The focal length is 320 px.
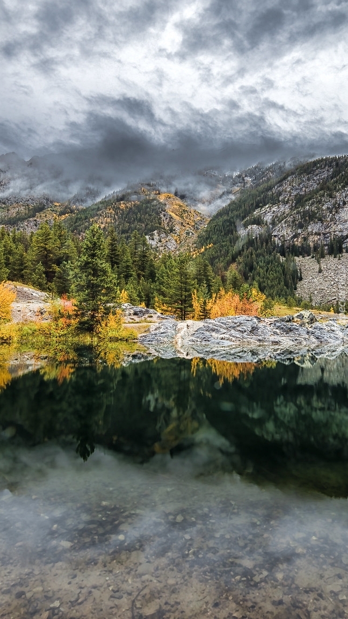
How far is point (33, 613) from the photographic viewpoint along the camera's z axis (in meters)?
6.21

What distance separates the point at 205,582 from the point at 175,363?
113ft

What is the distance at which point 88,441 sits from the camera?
53.5 feet

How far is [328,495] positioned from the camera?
11.2 m

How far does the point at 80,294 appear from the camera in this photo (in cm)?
5506

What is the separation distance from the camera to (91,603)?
6.51 metres

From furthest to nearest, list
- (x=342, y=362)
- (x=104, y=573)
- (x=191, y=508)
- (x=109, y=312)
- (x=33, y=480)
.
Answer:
(x=109, y=312), (x=342, y=362), (x=33, y=480), (x=191, y=508), (x=104, y=573)

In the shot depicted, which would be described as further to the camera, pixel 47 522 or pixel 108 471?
pixel 108 471

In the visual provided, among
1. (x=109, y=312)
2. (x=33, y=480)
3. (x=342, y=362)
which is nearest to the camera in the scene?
(x=33, y=480)

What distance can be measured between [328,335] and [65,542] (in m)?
77.9

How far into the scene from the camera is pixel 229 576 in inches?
286

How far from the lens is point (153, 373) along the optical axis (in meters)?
34.5

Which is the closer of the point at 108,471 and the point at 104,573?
the point at 104,573

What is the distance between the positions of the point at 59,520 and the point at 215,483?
556cm

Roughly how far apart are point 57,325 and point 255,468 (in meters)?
49.2

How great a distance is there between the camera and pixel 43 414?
67.6 feet

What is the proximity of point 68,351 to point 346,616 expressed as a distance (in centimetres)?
4690

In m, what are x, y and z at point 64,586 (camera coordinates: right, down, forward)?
(-2.38, 6.01, 6.94)

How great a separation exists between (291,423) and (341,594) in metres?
13.8

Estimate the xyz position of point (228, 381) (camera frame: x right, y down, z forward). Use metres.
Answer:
(5.41, 7.12, 31.75)

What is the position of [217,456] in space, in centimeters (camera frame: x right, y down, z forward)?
(197, 669, 1457)

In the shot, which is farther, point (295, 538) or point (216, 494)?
point (216, 494)

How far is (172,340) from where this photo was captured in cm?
5972
